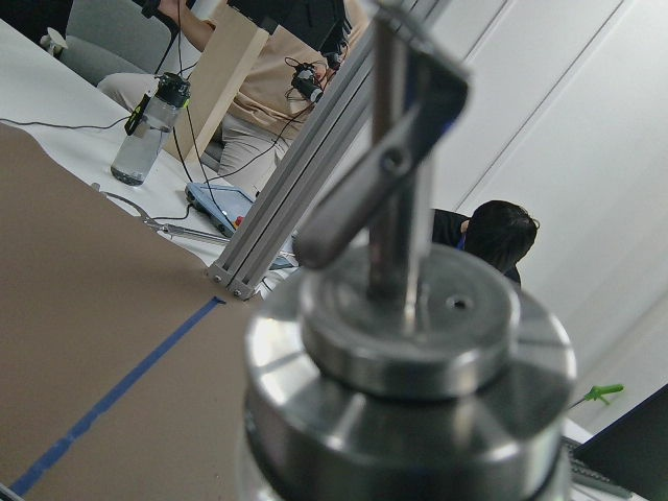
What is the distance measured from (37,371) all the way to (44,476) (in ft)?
0.306

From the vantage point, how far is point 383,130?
0.122 meters

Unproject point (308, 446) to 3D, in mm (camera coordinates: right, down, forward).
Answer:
(-7, 49, 120)

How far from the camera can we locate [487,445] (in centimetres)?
11.5

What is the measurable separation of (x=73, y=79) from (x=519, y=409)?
1.516 meters

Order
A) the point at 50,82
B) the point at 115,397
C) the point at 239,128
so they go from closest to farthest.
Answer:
the point at 115,397, the point at 50,82, the point at 239,128

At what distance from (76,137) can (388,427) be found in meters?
1.118

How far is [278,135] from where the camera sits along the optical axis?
1.633m

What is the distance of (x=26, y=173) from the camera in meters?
0.606

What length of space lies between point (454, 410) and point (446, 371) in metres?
0.011

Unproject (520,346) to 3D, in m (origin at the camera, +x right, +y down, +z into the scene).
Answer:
(0.052, 0.027, 0.136)

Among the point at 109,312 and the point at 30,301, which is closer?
the point at 30,301

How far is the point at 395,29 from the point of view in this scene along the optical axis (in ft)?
0.377

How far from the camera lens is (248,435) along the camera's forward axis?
0.138m

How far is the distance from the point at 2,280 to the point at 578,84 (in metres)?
2.499

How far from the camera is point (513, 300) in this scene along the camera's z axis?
0.139 m

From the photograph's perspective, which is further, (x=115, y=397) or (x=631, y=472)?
(x=631, y=472)

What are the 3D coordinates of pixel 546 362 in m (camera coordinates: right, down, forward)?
(0.057, 0.031, 0.131)

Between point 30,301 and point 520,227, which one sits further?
point 520,227

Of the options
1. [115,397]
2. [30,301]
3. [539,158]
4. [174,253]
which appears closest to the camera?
[115,397]

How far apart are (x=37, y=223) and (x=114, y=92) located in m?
1.184

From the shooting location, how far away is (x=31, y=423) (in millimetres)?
345

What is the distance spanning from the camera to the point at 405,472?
0.370 ft
